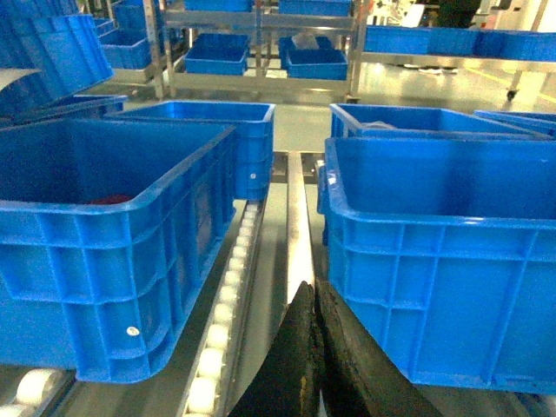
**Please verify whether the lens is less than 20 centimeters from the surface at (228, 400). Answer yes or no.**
no

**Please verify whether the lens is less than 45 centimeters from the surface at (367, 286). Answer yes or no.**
yes

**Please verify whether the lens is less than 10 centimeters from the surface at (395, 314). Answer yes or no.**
no

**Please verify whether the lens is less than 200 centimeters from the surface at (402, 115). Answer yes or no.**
yes

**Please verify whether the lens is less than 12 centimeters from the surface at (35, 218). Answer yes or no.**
no

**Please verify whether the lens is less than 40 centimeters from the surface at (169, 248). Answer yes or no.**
yes

